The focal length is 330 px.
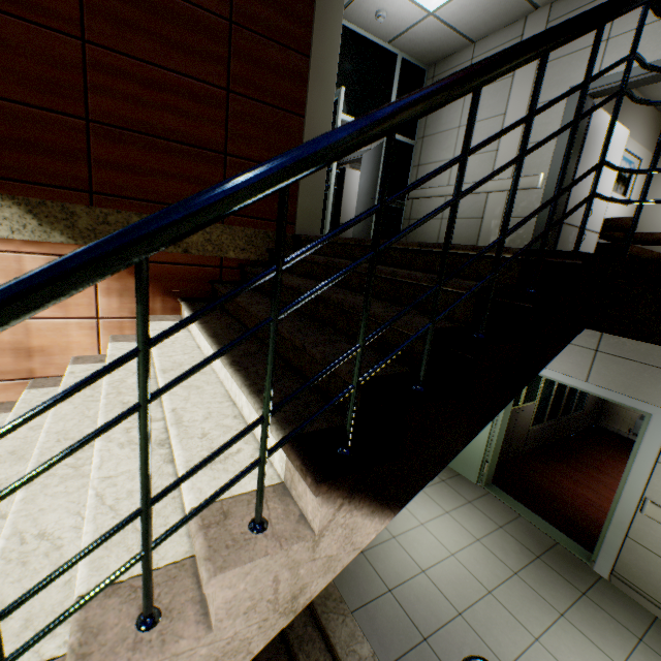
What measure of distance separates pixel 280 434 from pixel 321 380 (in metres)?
0.39

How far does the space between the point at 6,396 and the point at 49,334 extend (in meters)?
0.58

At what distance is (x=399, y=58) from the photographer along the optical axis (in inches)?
223

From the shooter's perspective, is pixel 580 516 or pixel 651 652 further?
pixel 580 516

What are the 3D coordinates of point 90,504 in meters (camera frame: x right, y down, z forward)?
(-0.83, 0.60, 1.14)

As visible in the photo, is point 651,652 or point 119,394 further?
point 651,652

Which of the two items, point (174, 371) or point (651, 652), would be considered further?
point (651, 652)

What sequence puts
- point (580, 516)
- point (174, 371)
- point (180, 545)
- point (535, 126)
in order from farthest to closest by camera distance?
point (580, 516) > point (535, 126) > point (174, 371) > point (180, 545)

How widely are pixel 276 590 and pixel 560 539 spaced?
5191 mm

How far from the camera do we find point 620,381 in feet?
12.4

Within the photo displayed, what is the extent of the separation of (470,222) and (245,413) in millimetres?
5177

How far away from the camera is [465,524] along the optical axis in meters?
4.50

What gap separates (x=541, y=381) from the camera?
231 inches

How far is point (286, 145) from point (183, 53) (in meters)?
1.03

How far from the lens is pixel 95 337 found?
2.82 metres

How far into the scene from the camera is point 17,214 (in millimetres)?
2359

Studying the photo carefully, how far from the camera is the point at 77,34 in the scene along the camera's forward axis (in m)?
2.30

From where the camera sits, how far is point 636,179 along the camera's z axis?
6.87 metres

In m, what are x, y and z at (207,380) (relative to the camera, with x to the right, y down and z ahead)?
(-0.67, 0.27, 1.80)

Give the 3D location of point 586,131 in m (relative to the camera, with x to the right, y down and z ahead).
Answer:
(3.39, -2.64, 4.39)

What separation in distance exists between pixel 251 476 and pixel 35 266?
102 inches

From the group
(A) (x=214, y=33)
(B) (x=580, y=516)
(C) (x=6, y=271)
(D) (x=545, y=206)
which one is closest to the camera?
(D) (x=545, y=206)

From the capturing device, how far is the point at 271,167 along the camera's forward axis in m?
0.67
